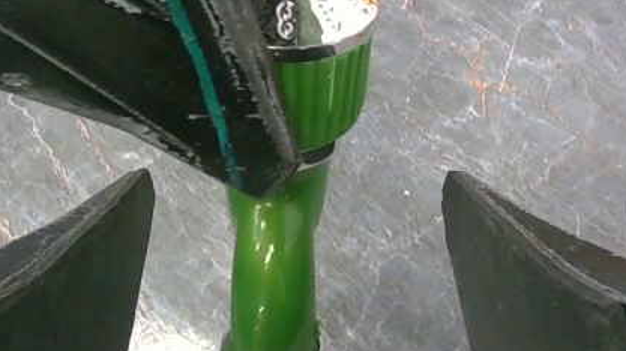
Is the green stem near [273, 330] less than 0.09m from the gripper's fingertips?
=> yes
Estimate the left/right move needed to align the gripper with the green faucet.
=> right 0.003m
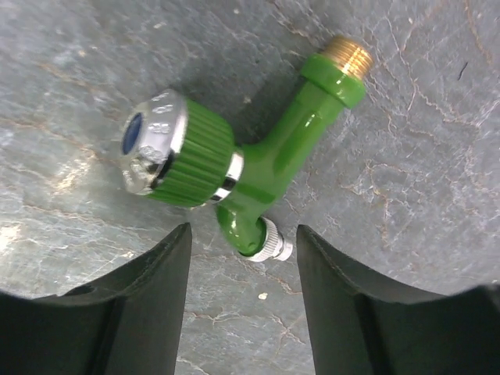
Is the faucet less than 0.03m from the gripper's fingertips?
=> no
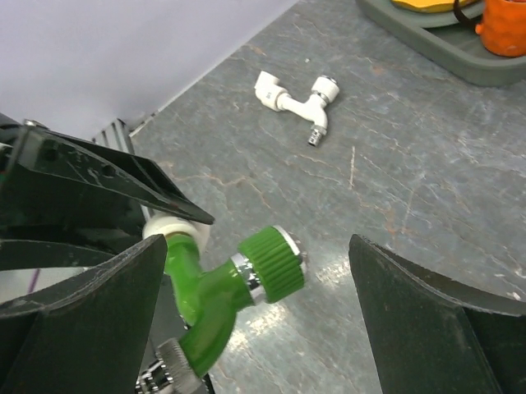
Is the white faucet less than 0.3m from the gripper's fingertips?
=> no
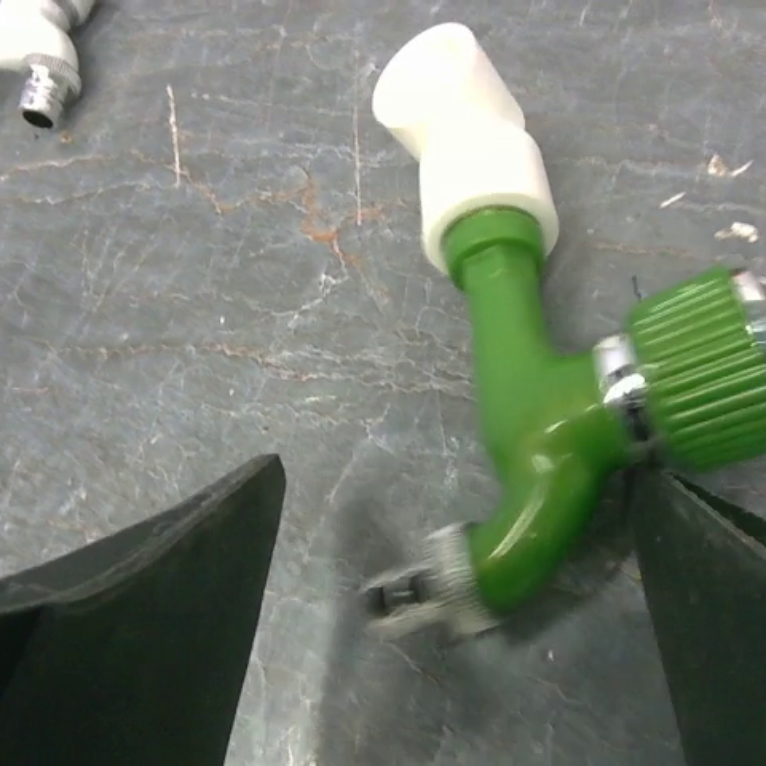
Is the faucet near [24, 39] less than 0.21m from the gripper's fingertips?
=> no
